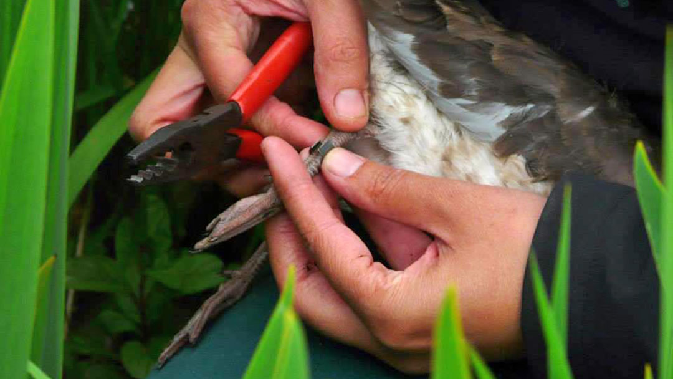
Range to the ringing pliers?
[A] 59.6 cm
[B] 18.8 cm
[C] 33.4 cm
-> A
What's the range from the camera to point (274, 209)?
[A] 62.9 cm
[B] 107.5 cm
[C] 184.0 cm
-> A
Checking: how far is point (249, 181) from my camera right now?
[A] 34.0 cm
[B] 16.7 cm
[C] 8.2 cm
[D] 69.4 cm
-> D
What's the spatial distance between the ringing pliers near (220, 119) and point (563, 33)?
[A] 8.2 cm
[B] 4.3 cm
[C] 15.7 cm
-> C
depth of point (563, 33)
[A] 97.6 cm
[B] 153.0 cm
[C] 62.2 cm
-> C
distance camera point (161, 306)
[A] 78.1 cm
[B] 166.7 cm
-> A
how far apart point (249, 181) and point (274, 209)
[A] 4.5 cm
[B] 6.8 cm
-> B
